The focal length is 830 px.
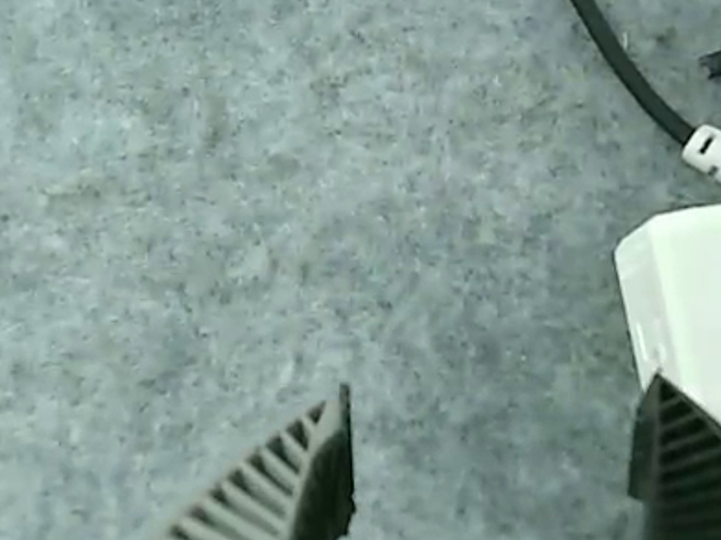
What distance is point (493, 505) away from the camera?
0.509 feet

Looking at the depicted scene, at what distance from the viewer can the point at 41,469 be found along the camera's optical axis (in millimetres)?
168

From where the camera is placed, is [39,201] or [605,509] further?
[39,201]

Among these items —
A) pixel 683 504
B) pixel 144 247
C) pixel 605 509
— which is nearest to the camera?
pixel 683 504

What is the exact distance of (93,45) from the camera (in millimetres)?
185

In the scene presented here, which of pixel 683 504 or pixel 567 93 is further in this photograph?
pixel 567 93

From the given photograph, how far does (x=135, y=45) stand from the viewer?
184mm

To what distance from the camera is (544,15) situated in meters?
0.174

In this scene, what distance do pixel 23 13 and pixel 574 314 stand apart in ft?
0.442

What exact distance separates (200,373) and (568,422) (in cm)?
7.3

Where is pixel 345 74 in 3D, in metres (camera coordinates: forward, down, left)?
(0.177, -0.041, 0.003)

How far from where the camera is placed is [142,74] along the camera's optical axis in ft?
0.599

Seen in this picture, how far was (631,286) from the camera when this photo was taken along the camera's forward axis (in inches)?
5.93

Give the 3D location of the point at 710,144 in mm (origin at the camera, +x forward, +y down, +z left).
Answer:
(155, -24, -67)

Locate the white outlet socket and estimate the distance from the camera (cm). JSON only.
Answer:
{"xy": [720, 323], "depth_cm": 13.2}

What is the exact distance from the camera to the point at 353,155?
173 millimetres

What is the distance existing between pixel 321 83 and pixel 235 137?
0.021 m

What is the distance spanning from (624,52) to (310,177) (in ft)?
0.229
